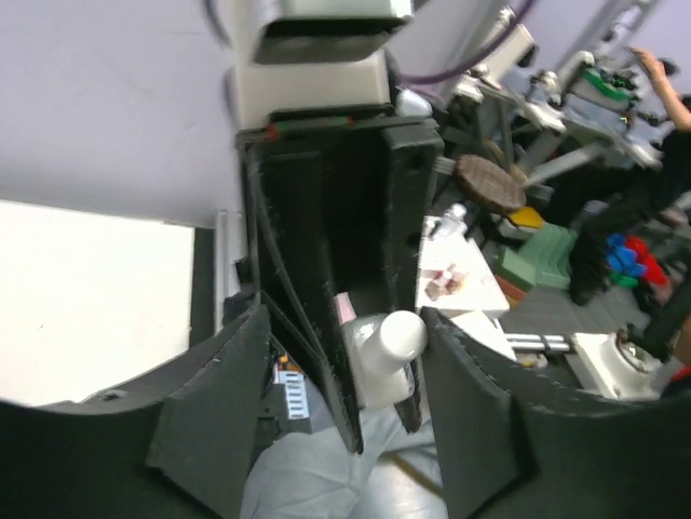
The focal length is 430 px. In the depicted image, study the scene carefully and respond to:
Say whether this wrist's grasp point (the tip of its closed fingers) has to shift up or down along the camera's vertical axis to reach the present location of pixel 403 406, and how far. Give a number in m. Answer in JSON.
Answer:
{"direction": "down", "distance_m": 0.043}

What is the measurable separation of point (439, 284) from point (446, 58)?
1.325ft

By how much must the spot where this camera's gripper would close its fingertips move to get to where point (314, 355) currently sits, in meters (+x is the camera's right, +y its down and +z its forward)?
(-0.012, 0.021, 0.031)

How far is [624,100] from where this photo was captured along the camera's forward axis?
6.709 feet

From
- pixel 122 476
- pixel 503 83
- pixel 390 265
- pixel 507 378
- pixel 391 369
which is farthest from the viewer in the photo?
pixel 503 83

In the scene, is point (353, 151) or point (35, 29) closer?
point (353, 151)

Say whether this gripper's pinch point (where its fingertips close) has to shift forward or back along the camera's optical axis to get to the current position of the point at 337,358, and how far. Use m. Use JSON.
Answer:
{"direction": "forward", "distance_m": 0.024}

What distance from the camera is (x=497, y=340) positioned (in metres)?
0.750

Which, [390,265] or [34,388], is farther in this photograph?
[34,388]

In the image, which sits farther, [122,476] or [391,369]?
[391,369]

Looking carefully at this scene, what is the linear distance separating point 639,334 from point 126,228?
1056 mm

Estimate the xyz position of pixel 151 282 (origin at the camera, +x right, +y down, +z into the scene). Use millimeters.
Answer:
(-299, 25, 647)

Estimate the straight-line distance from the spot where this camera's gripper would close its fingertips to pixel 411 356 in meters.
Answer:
0.028

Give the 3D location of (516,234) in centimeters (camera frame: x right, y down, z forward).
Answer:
(96.5, -18.3, 239.8)

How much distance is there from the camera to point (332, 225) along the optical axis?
176 millimetres

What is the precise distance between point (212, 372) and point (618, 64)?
2.522 meters

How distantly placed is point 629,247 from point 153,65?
2.875 metres

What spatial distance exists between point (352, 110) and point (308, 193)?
0.133 ft

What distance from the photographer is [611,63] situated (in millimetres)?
2000

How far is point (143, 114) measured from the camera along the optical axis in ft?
2.119

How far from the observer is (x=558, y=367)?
0.903 m

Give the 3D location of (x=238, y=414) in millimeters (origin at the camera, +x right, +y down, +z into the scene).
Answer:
(-28, 38, 107)

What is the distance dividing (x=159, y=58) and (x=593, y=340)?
3.289 ft

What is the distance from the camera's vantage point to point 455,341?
108 mm

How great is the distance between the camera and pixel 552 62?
6.999ft

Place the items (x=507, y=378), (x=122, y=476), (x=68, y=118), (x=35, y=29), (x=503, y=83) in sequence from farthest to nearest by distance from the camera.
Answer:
(x=503, y=83), (x=68, y=118), (x=35, y=29), (x=507, y=378), (x=122, y=476)

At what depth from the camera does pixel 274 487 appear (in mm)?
483
